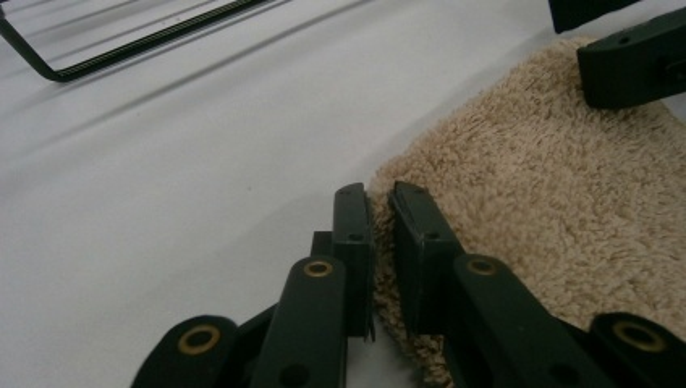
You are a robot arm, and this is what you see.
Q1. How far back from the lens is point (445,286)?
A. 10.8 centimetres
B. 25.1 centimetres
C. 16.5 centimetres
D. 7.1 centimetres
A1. D

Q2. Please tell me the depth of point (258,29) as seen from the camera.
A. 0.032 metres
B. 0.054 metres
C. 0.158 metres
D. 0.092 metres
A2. C

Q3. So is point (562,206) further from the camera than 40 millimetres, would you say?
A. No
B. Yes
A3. B

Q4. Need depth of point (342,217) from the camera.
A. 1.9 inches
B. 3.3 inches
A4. B

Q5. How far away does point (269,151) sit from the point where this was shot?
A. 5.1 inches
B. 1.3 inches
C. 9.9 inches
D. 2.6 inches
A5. A

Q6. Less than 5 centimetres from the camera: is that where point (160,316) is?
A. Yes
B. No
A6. B

